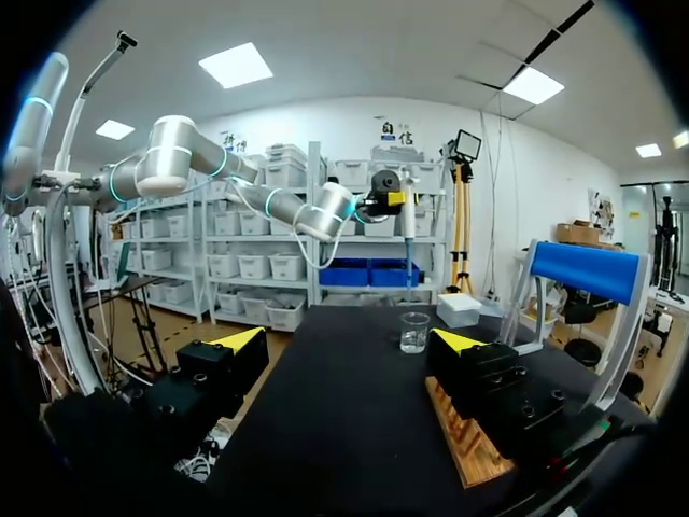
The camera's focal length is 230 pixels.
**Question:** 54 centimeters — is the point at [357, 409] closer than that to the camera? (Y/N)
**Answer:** Y.

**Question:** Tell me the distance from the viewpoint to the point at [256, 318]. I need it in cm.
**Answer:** 203.9 centimeters.

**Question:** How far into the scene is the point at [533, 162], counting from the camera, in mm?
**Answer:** 2225 millimeters.

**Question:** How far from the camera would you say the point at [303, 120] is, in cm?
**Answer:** 232.5 centimeters.

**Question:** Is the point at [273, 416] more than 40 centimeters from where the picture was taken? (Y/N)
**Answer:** N.

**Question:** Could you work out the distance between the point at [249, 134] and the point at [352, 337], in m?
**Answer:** 2.777 meters.

